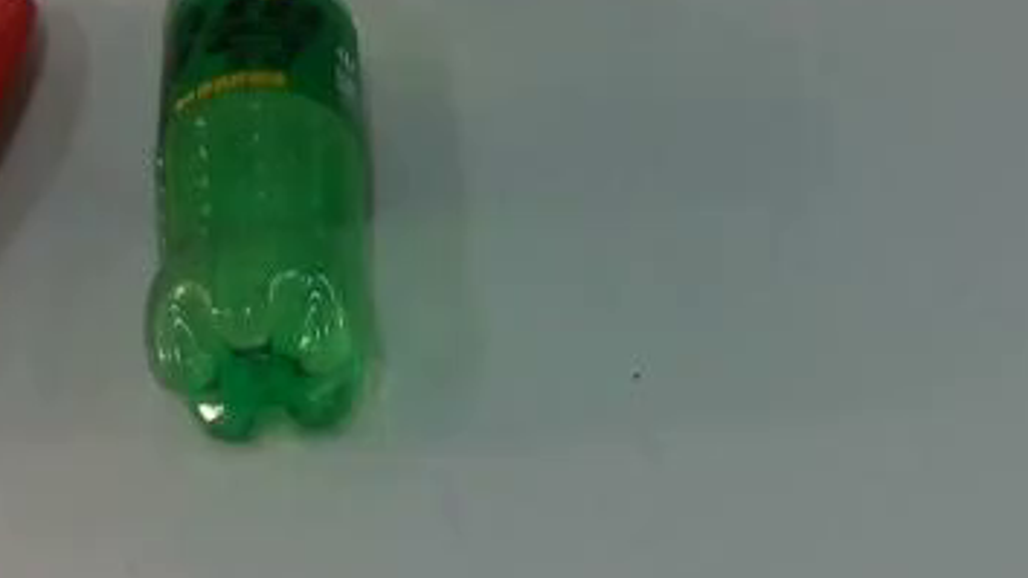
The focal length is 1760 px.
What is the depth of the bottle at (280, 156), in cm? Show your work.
Physical size ≈ 6.1 cm
Edge pixels: (158, 156), (367, 156)
Size in the image = 367 - 158 = 209 px
Depth = focal length × physical size / size in the image = 1760 × 6.1 / 209 = 51.4 cm
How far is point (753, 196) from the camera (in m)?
0.580
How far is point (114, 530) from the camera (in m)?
0.498
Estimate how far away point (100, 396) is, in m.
0.532
